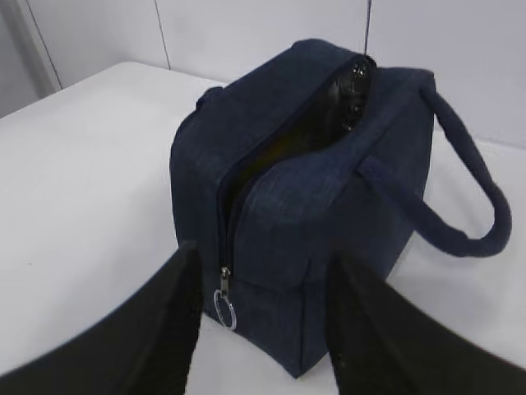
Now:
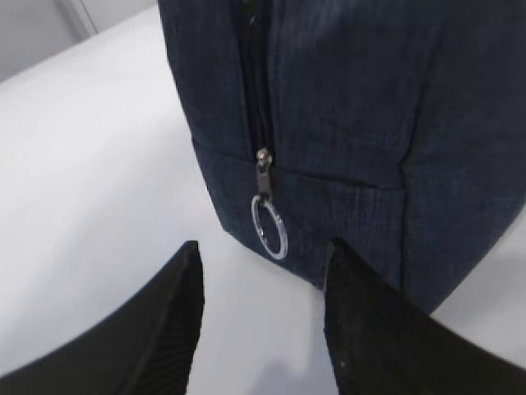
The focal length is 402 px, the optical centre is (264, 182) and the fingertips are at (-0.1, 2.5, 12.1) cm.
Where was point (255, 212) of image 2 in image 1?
[216, 299]
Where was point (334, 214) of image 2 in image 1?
[265, 307]
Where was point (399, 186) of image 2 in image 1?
[300, 295]
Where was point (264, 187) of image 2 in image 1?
[224, 287]
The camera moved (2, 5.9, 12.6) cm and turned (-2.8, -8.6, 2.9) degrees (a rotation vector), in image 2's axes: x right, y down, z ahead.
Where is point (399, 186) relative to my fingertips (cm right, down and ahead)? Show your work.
Same point in image 1: (300, 295)
Lens distortion: small
With the camera's turn undone = (300, 295) rotated by (2.8, 8.6, -2.9) degrees = (367, 273)
Shift in y = 273 - 186 = 87 px
Pixels from centre = 273 - 182 = 91 px
Depth = (focal length * move down - pixels from centre * move ahead) / shift = (402 * 5.9 - 91 * 12.6) / 87 = (2371.8 - 1146.6) / 87 = 1225.2 / 87 = 14.1 cm
Right of the camera = (x - centre x) * depth / focal length = (399 - 264) * 14.1 / 402 = 4.7 cm
Down from the camera = (y - centre y) * depth / focal length = (186 - 182) * 14.1 / 402 = 0.1 cm
Offset = (right, down, depth) - fingertips = (4.7, 0.1, 14.1) - (-0.1, 2.5, 12.1) = (4.8, -2.4, 2.0) cm
If I closed now, would that point be between the fingertips? no
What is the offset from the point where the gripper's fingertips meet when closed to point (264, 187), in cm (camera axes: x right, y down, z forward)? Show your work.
Same point in image 1: (224, 287)
Lens distortion: small
With the camera's turn undone = (224, 287) rotated by (2.8, 8.6, -2.9) degrees = (289, 266)
Shift in y = 266 - 187 = 79 px
Pixels from centre = 266 - 182 = 84 px
Depth = (focal length * move down - pixels from centre * move ahead) / shift = (402 * 5.9 - 84 * 12.6) / 79 = (2371.8 - 1058.4) / 79 = 1313.4 / 79 = 16.6 cm
Right of the camera = (x - centre x) * depth / focal length = (264 - 264) * 16.6 / 402 = 0.0 cm
Down from the camera = (y - centre y) * depth / focal length = (187 - 182) * 16.6 / 402 = 0.2 cm
Offset = (right, down, depth) - fingertips = (0.0, 0.2, 16.6) - (-0.1, 2.5, 12.1) = (0.1, -2.3, 4.5) cm
If I closed now, would that point be between the fingertips? no
